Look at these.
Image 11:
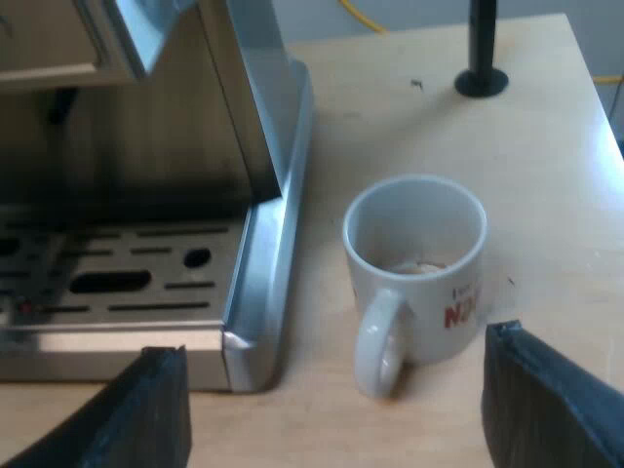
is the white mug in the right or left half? right
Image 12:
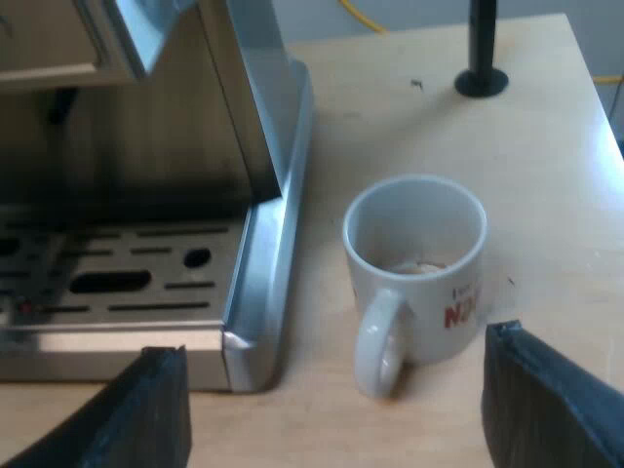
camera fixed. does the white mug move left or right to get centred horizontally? left
